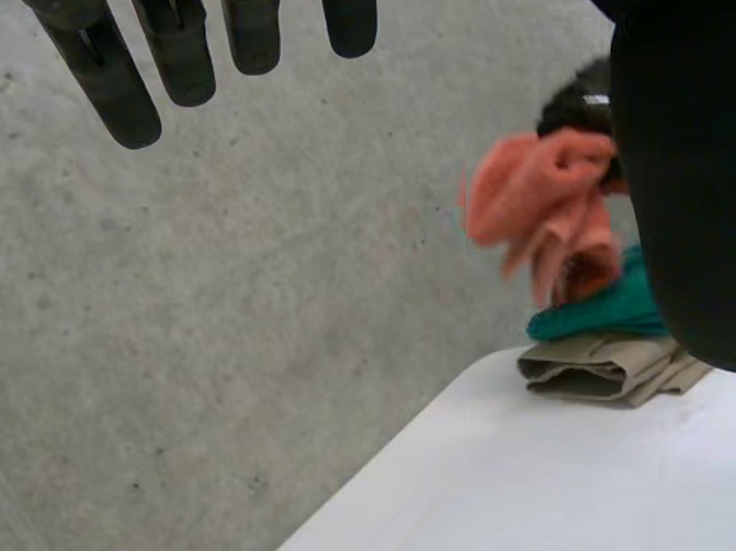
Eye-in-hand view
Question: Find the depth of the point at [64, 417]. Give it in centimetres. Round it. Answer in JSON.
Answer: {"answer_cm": 56}

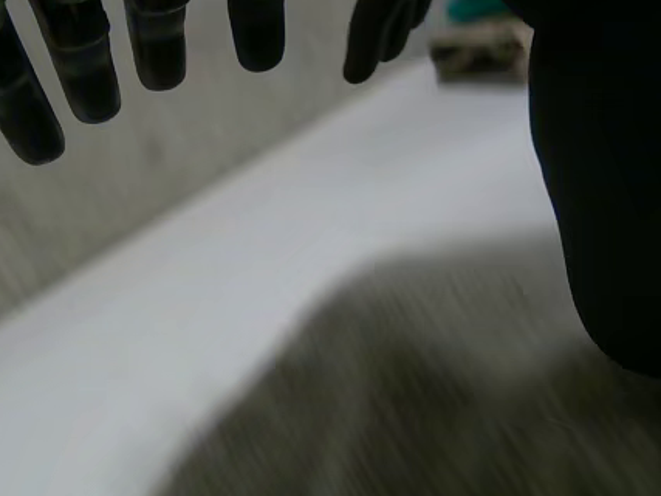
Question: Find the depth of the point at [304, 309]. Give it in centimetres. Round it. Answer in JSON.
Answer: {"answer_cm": 36}

